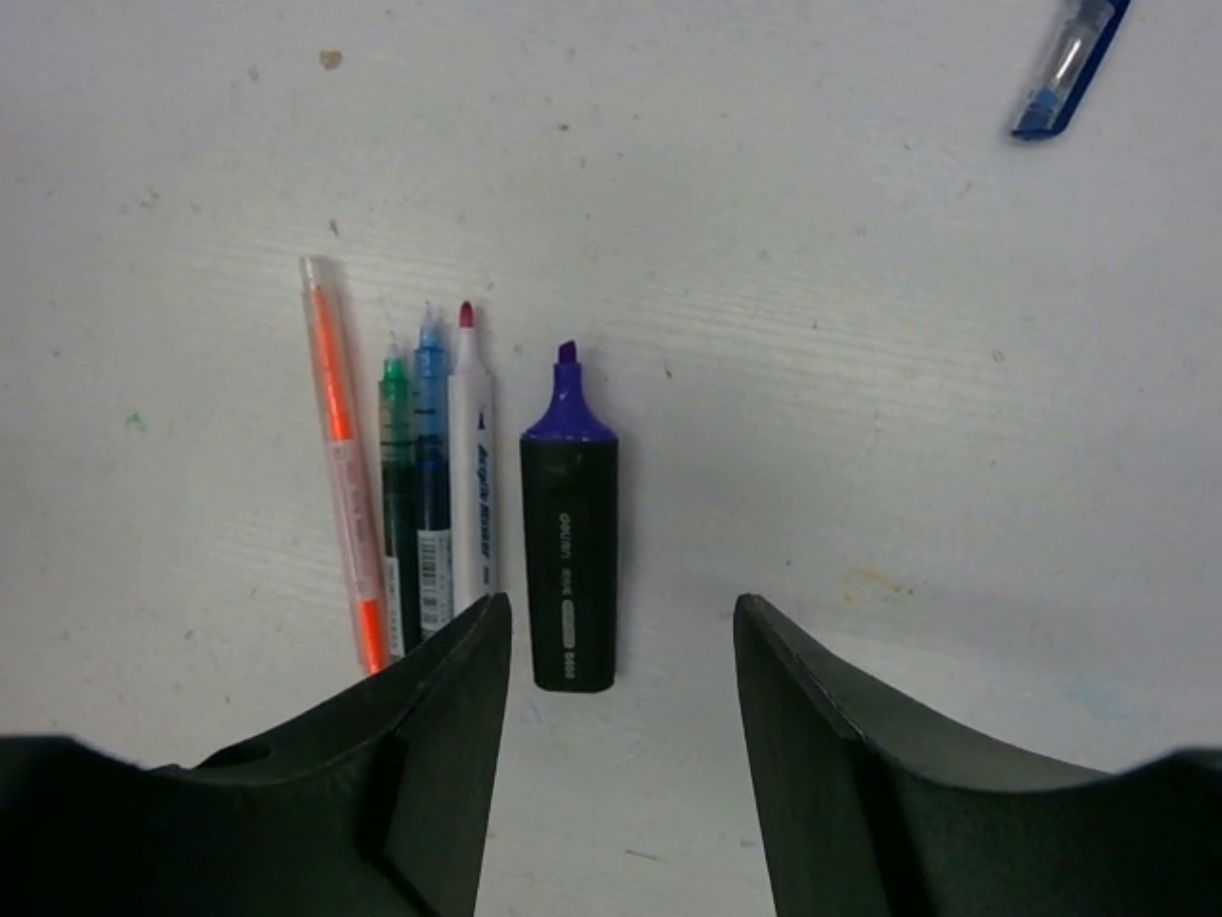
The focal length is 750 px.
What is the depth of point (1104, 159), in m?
0.19
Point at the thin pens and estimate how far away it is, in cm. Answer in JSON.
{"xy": [411, 497], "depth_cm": 21.7}
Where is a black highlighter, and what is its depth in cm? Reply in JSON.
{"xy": [573, 554], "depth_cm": 20.5}
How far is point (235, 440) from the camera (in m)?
0.23
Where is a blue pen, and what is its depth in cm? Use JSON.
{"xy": [1064, 67], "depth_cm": 19.0}
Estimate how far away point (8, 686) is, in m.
0.25
